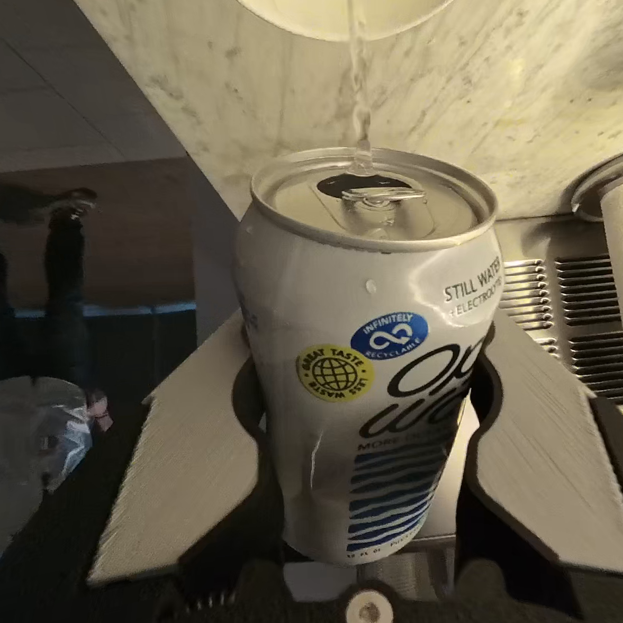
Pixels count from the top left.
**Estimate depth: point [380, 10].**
156 mm

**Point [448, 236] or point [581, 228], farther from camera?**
point [581, 228]

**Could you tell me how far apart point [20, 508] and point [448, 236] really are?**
1879 mm

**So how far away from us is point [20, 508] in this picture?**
1541 mm

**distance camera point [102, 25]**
294 mm

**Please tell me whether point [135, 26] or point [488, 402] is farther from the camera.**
point [135, 26]

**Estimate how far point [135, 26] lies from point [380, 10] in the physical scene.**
200 mm

